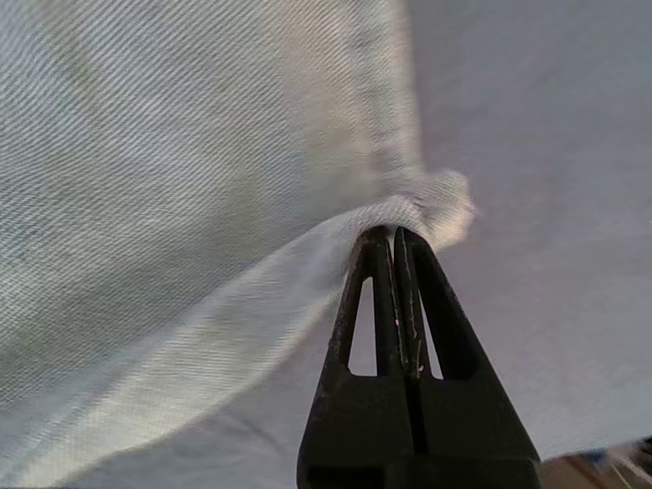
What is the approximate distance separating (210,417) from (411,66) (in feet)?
0.52

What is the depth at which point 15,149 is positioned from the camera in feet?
0.41

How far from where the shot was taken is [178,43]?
0.13 meters

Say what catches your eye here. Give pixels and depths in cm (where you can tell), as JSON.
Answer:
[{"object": "denim", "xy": [119, 170], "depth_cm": 13.6}, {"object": "sheet", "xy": [593, 170]}]

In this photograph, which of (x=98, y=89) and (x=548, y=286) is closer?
(x=98, y=89)

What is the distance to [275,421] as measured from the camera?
0.18 meters

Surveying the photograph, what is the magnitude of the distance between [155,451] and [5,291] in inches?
3.47

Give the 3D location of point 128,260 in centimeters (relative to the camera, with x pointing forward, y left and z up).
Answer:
(14.7, 6.5, -0.5)

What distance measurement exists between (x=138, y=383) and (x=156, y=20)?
0.12 meters

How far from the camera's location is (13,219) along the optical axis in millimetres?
133

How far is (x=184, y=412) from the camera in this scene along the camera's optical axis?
17.7 cm

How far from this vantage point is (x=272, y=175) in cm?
14.9

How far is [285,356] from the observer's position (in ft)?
0.58

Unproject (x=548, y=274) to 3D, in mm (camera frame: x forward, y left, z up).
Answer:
(201, -106, -14)

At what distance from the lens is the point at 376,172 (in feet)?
0.51

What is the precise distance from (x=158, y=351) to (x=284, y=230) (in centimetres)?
6.4
